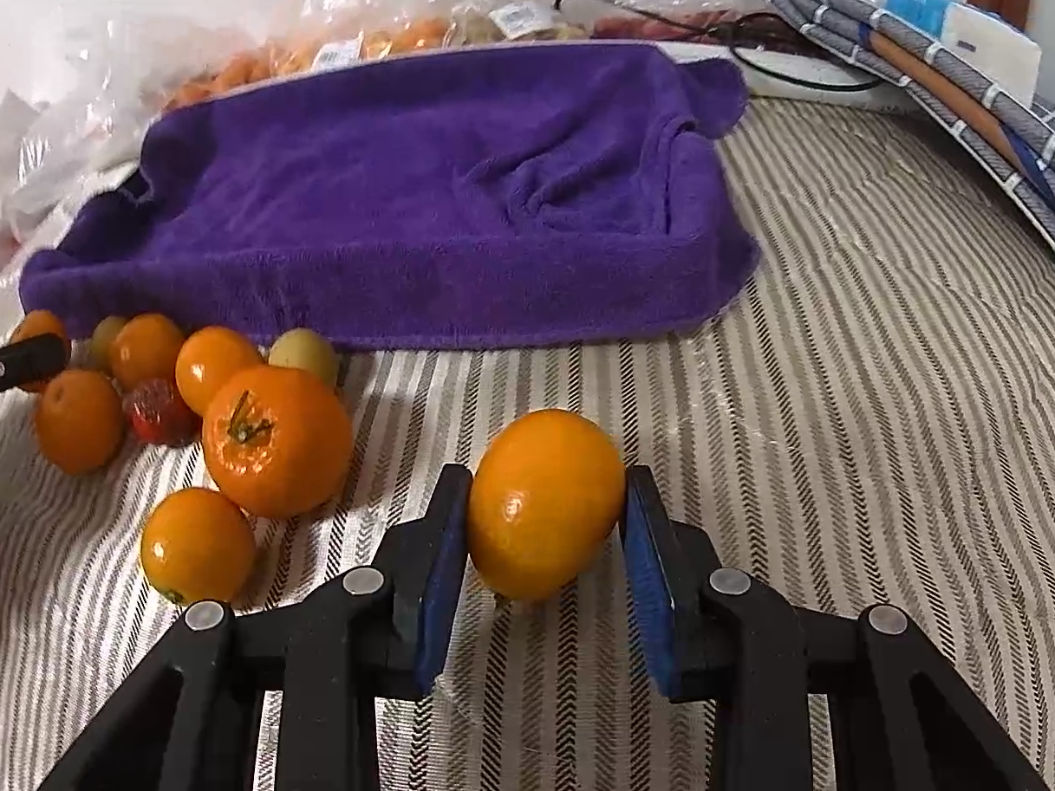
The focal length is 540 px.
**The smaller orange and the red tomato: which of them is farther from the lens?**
The red tomato.

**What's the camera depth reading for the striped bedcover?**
5.6 inches.

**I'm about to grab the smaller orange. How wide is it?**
1.2 inches.

